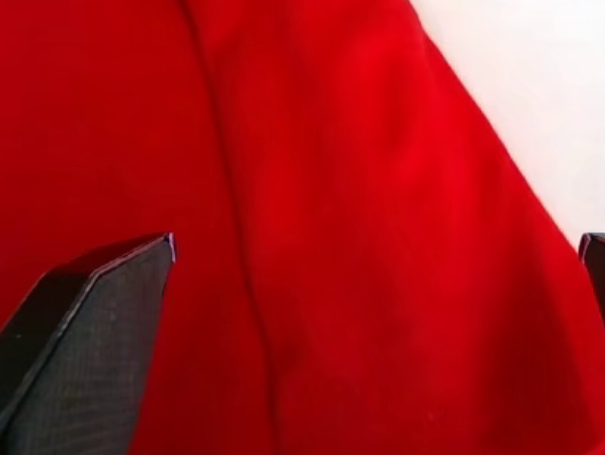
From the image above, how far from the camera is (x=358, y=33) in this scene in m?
0.135

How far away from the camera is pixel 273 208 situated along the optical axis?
0.412 feet

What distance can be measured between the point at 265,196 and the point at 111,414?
0.059 m

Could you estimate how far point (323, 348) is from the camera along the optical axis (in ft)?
0.351

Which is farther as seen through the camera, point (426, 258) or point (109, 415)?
point (426, 258)

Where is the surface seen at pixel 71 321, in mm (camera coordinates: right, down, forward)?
(-26, 11, 69)

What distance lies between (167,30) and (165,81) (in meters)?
0.015

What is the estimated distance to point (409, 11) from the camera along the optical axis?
0.139 m

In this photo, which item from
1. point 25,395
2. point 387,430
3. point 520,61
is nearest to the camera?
point 25,395

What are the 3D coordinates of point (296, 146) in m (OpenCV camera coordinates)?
(-0.001, -0.018, 0.129)

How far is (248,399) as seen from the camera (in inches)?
4.25

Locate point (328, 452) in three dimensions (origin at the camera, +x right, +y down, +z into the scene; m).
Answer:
(0.005, 0.039, 0.104)

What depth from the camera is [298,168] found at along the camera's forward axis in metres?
0.128

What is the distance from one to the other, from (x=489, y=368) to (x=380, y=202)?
0.130 feet

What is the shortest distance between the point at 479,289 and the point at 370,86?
5.1 cm

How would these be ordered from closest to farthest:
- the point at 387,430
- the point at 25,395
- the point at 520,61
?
the point at 25,395 < the point at 387,430 < the point at 520,61

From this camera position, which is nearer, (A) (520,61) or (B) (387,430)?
(B) (387,430)

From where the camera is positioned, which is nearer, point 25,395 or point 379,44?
point 25,395

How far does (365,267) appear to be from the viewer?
0.116 metres

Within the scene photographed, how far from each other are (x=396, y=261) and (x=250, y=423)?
1.62 inches

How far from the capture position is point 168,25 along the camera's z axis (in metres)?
0.147

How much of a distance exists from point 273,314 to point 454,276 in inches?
1.51

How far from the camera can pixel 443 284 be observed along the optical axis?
0.384 feet
